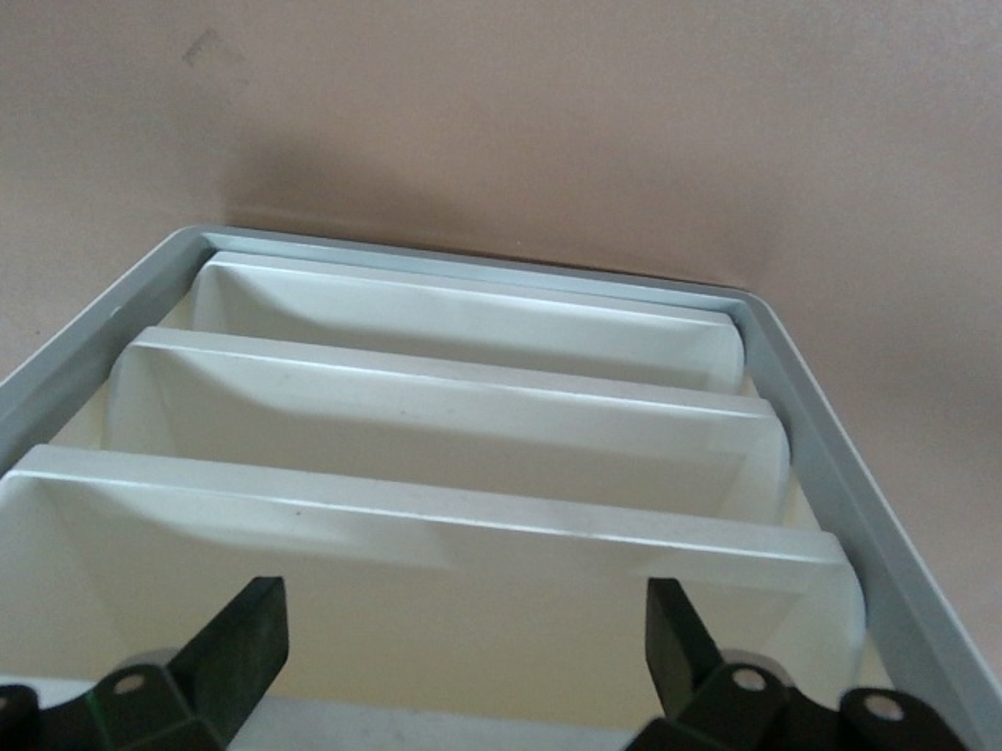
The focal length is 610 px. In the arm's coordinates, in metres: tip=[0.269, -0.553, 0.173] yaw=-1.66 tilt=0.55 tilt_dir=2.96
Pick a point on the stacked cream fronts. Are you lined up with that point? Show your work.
Stacked cream fronts: pixel (453, 429)
Going straight down, the gripper lands at: (475, 543)
Offset right in the image ≈ -0.017 m
Offset up in the image ≈ -0.015 m, ignoring height (the point only appears above the landing spot because of the viewpoint)
Image right, in the arm's axes = (cos(yaw), sin(yaw)) = (cos(-1.66), sin(-1.66)) = (-0.089, -0.996)
Image up, in the arm's axes = (-sin(yaw), cos(yaw)) = (0.996, -0.089)
Move = offset right · image right + offset up · image up = -0.017 · (-0.089, -0.996) + (-0.015) · (0.996, -0.089) = (-0.013, 0.018) m
Target = tip + move = (0.269, -0.553) + (-0.013, 0.018) = (0.256, -0.535) m
Distance to move = √((-0.013)² + 0.018²) = 0.022 m
Lined up (within 0.02 m)? 0.022 ≥ 0.02, so no
